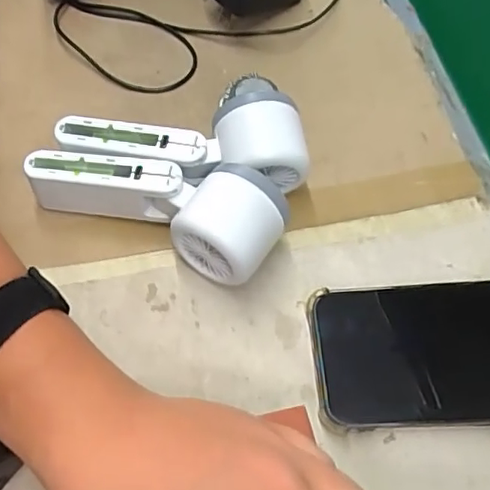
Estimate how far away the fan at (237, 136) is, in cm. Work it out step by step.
Edges: (58, 120), (309, 155)
Real size: about 17.0 cm
Size in pixels = sqrt((309 - 58)^2 + (155 - 120)^2) = 253 px
Focal length: about 560 px
Distance from the camera = focal length * real size / size in pixels = 560 * 17.0 / 253 = 37.6 cm
